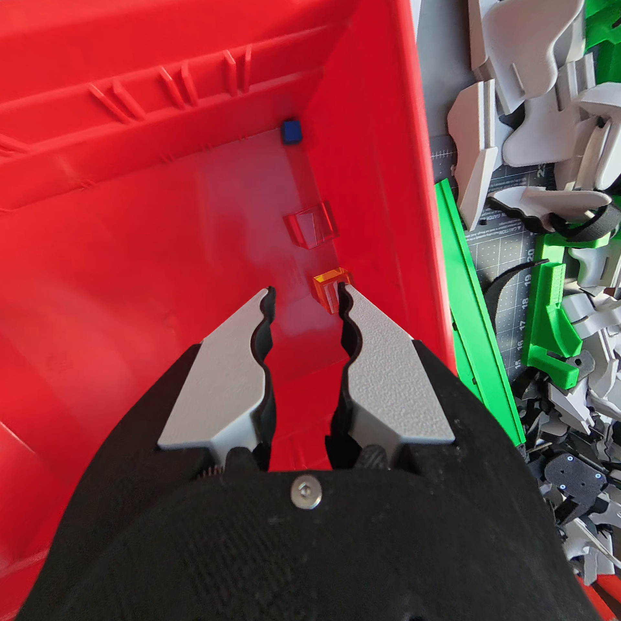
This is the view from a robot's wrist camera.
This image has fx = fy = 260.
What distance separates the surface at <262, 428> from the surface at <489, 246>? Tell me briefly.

roughly 0.261 metres

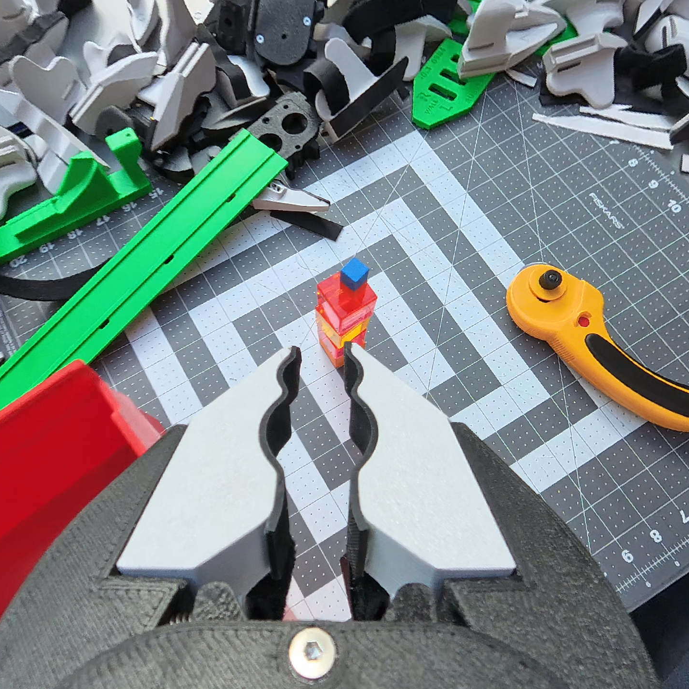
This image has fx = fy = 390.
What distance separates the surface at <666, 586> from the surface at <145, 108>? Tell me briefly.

roughly 0.544 metres

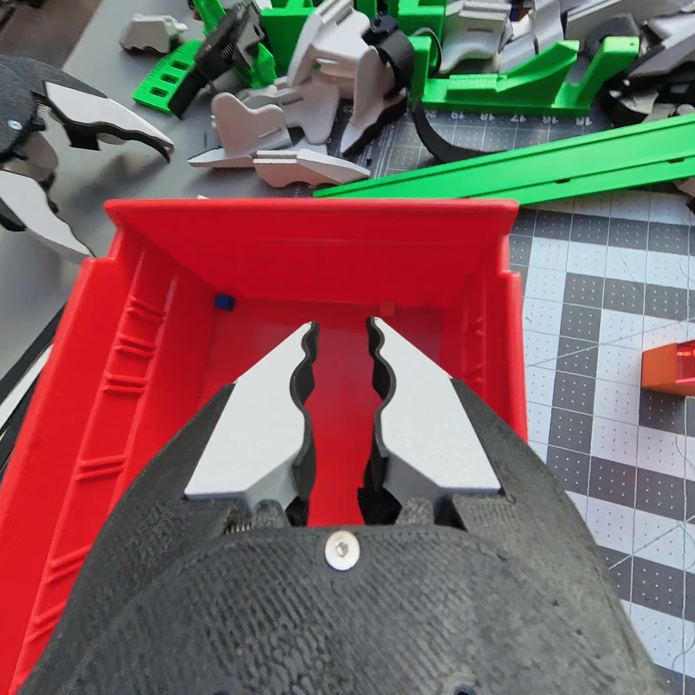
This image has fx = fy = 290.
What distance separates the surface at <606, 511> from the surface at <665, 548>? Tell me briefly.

roughly 0.033 metres

